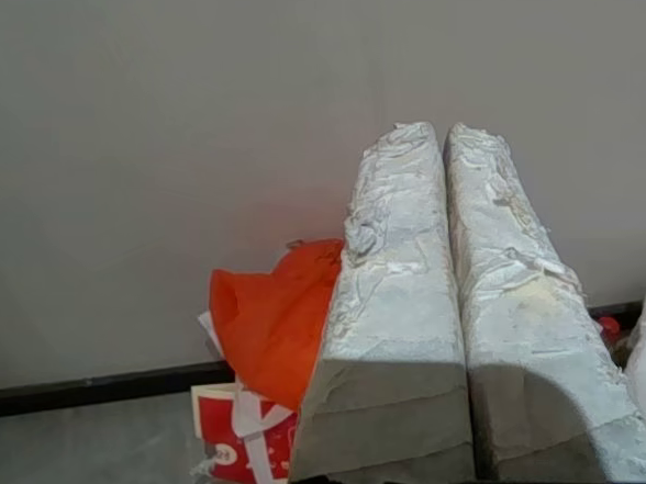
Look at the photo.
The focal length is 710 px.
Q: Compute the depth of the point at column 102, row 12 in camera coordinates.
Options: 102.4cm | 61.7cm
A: 61.7cm
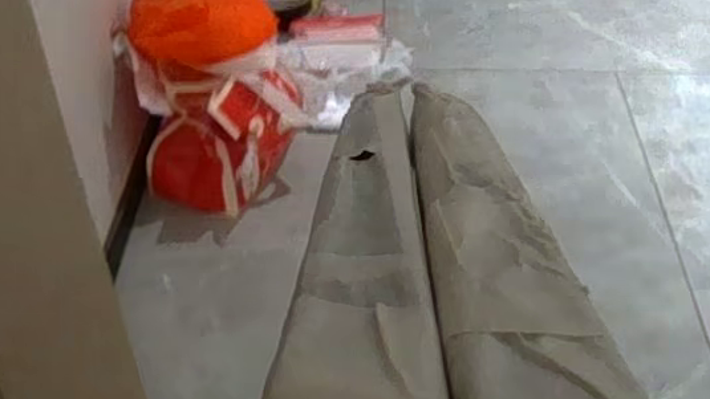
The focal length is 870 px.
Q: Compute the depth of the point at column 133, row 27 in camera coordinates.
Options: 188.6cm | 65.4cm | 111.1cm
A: 111.1cm
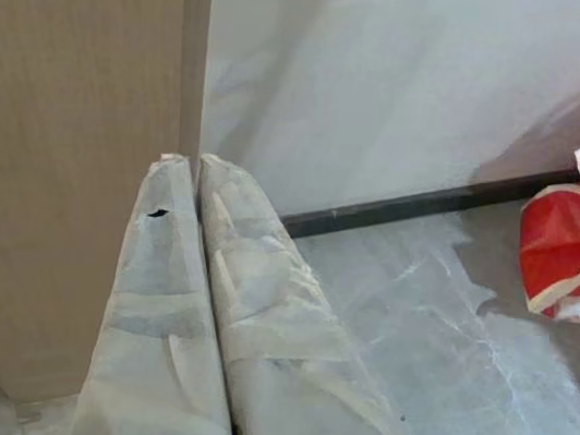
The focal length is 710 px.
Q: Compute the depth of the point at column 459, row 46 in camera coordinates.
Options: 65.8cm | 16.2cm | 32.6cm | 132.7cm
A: 65.8cm
